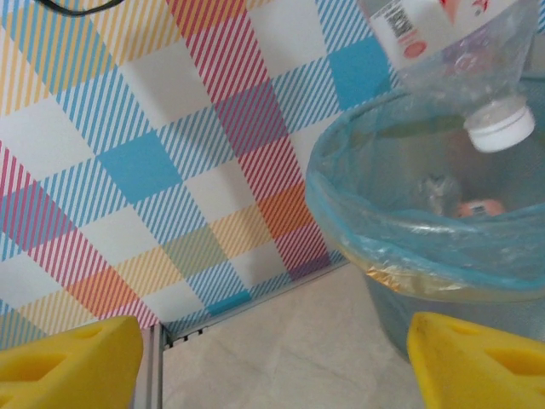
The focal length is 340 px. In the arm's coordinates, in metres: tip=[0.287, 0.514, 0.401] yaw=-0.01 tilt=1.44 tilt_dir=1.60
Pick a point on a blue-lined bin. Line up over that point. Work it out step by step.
Blue-lined bin: pixel (400, 239)
Spot straight below the gripper: below the image
Offset right in the image: about 0.071 m
Offset up in the image: about 0.143 m
Image right, in the arm's axes = (cos(yaw), sin(yaw)) = (cos(-0.01), sin(-0.01)) = (1.000, -0.010)
Image up, in the arm's axes = (-sin(yaw), cos(yaw)) = (0.010, 1.000)
Move = offset right * image right + offset up * image up = 0.071 * (1.000, -0.010) + 0.143 * (0.010, 1.000) = (0.072, 0.142) m
New position = tip + move = (0.287, 0.514) + (0.072, 0.142) = (0.359, 0.656) m
Distance to move = sqrt(0.072^2 + 0.142^2) = 0.159 m
Already lined up (within 0.02 m)? 0.159 >= 0.02, so no
